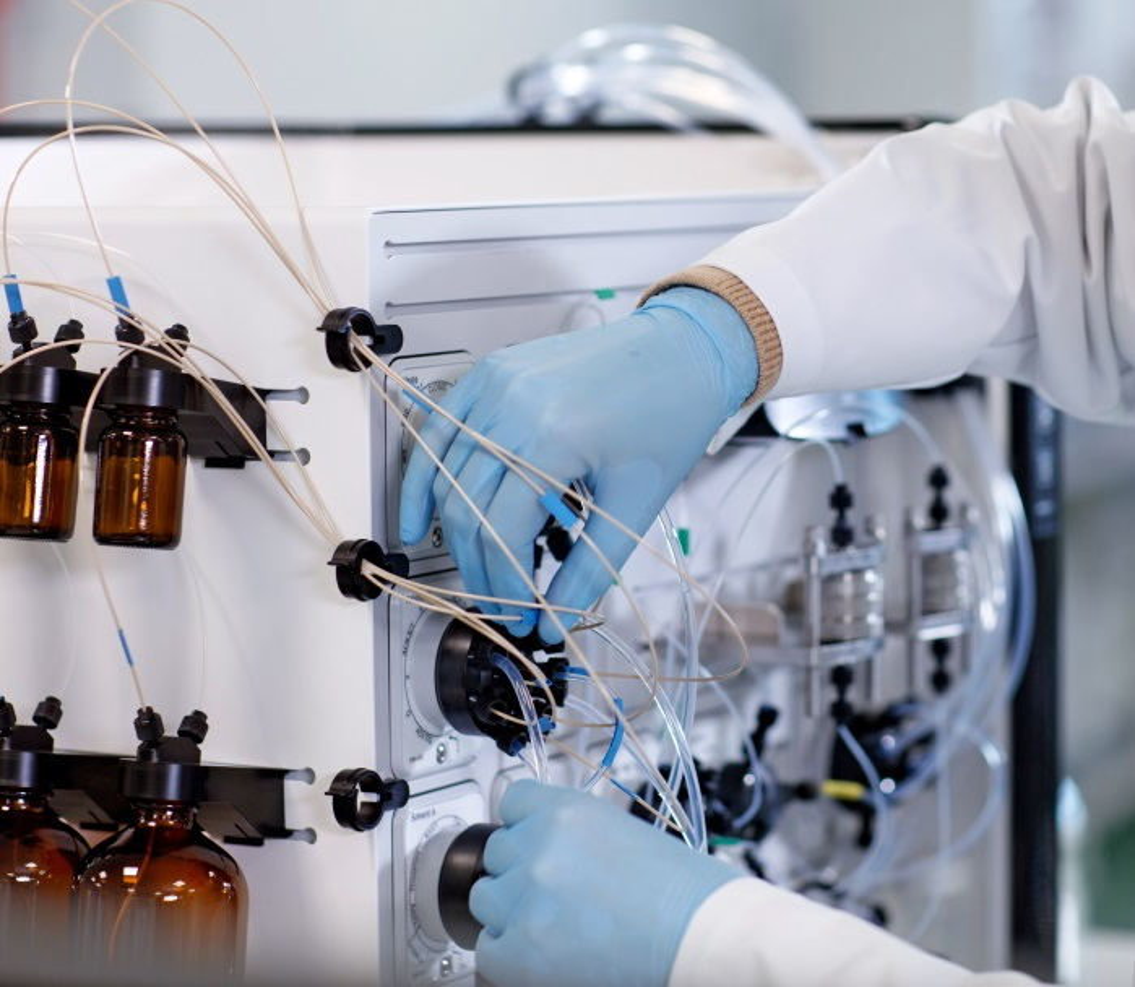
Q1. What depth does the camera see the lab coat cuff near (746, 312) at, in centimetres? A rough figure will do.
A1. 109

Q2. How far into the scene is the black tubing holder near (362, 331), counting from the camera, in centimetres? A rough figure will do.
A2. 99

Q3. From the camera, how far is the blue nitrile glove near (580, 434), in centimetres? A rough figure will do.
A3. 101

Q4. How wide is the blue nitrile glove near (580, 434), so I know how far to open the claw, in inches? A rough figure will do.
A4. 4

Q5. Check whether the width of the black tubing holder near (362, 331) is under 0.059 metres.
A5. Yes.

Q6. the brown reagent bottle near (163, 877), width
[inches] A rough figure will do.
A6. 3

